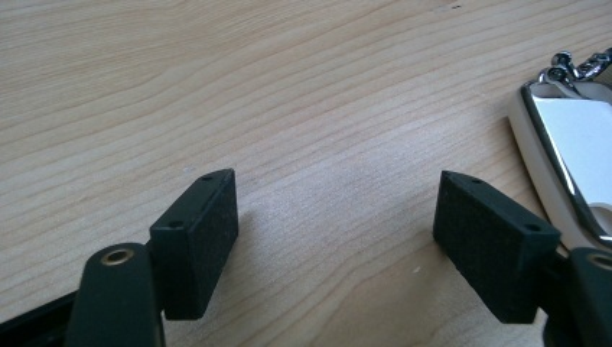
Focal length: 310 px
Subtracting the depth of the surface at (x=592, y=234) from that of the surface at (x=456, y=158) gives 0.050 m.
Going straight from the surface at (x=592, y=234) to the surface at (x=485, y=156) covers 0.061 m.
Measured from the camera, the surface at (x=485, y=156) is 0.167 m away.
